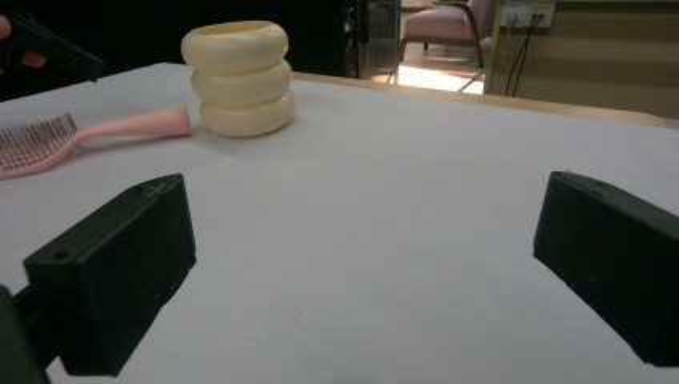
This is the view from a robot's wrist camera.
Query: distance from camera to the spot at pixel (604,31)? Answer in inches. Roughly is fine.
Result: 46 inches
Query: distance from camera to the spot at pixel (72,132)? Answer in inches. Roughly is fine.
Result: 14 inches
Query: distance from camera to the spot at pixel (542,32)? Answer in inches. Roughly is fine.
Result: 50 inches
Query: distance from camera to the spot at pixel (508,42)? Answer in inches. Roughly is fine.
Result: 53 inches
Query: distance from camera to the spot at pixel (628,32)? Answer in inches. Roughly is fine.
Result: 44 inches
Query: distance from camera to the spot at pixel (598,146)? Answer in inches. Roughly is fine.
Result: 11 inches
